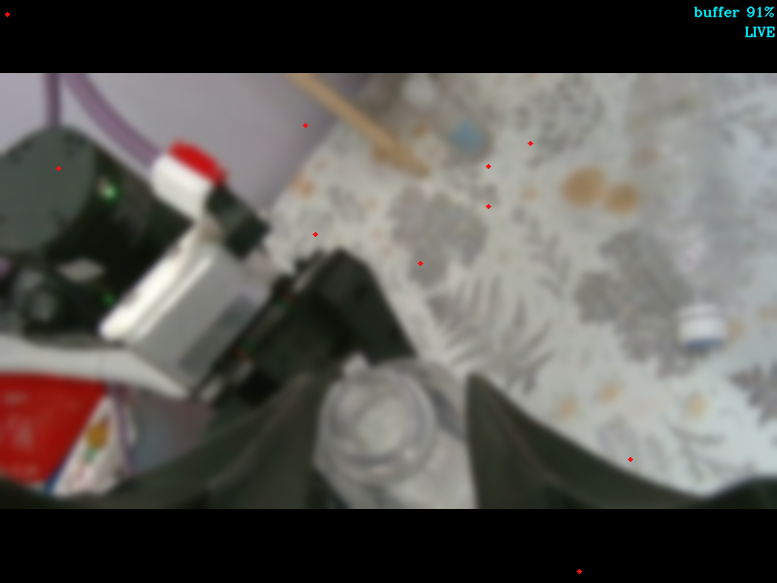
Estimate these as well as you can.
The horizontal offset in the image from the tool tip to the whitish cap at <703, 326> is 20.4 cm right.
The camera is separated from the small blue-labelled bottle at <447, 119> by 50.9 cm.
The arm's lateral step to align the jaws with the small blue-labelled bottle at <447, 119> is 4.9 cm right.
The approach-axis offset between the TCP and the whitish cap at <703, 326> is 14.0 cm.
